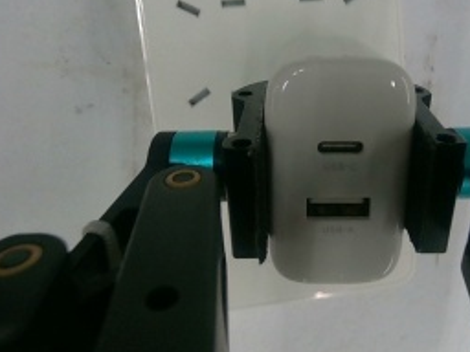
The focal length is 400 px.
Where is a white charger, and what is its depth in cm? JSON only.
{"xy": [340, 169], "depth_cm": 9.1}
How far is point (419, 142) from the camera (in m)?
0.087
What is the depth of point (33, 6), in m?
0.148
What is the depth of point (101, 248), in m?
0.067
